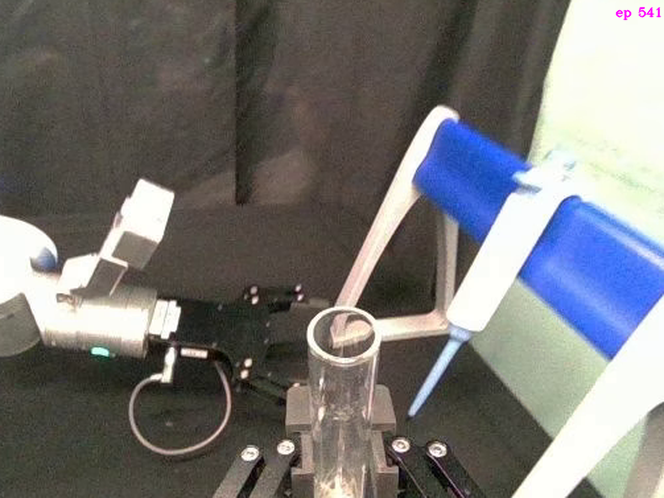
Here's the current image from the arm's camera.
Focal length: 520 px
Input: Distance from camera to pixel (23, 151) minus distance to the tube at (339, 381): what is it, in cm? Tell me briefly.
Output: Pixel (23, 151) sits 55.1cm further back.
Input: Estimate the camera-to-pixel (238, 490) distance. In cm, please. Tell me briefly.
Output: It's roughly 14.5cm from the lens.
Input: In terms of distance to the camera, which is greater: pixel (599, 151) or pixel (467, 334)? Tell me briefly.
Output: I think pixel (599, 151).
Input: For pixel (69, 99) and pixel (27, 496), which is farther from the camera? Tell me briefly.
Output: Pixel (69, 99) is farther.
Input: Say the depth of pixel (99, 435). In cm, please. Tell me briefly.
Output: 45.0cm from the camera.
